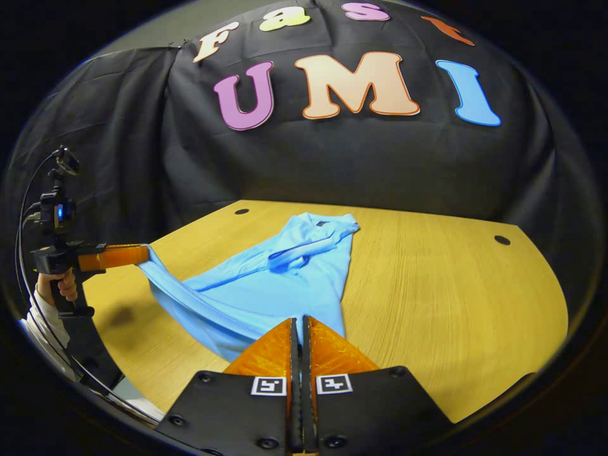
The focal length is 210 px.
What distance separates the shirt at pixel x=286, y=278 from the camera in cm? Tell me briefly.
Close to 33.2cm.

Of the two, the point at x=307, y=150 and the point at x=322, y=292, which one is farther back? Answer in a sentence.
The point at x=307, y=150 is further away.

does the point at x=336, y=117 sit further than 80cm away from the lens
no

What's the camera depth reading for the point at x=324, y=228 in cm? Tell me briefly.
Looks like 48.9cm.

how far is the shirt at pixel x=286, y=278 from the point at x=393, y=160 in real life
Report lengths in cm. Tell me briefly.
roughly 48.6cm

